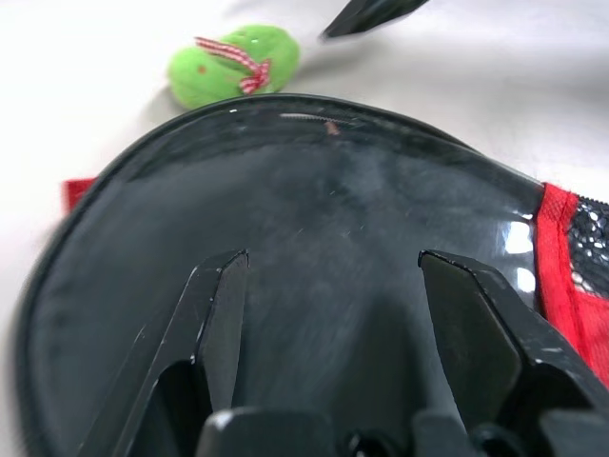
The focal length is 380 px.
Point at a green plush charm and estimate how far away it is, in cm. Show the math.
Position in the image: (254, 59)
Edges: (168, 78), (298, 50)
Size in pixels = √((298 − 168)² + (78 − 50)²) = 133 px
Physical size ≈ 7.1 cm
Depth = focal length × physical size / size in pixels = 380 × 7.1 / 133 = 20.3 cm
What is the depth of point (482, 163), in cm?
15.0
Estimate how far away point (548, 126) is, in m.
0.19
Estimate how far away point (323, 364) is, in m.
0.10
